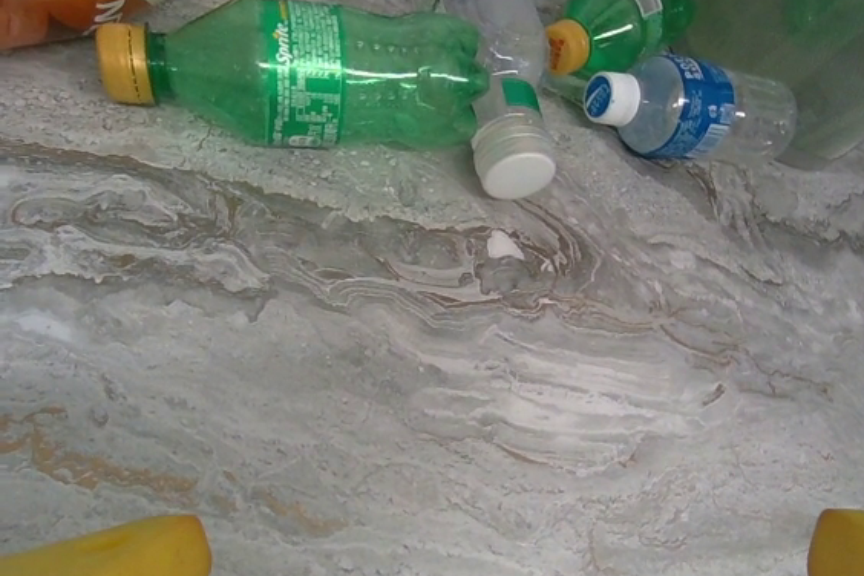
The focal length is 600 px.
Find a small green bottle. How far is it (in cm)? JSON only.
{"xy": [281, 71], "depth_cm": 24.0}
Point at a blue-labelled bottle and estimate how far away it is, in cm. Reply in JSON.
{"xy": [676, 106], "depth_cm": 36.5}
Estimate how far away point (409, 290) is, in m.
0.282
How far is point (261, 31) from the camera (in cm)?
23.7
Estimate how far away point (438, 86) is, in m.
0.275
